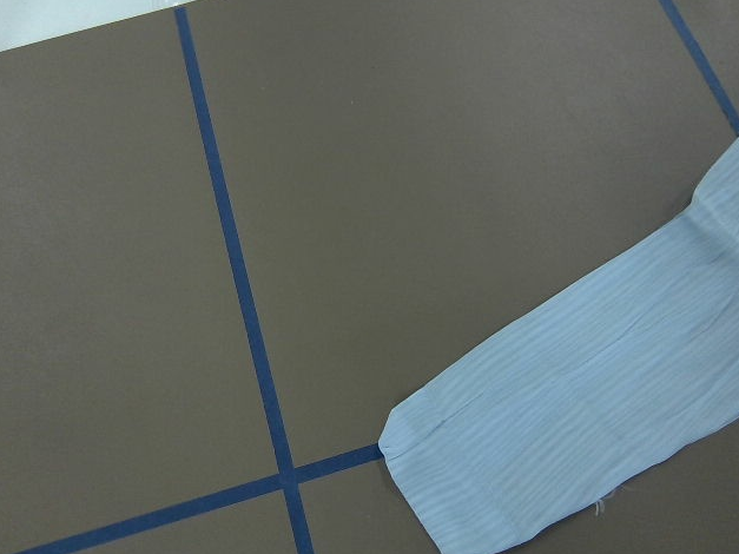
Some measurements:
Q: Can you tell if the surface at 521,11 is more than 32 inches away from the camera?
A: no
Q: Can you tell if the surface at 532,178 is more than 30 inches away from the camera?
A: no
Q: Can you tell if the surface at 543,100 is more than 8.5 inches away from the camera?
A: yes
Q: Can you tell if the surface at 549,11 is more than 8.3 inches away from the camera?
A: yes
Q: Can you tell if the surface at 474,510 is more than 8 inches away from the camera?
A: yes
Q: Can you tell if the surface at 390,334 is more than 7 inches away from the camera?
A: yes
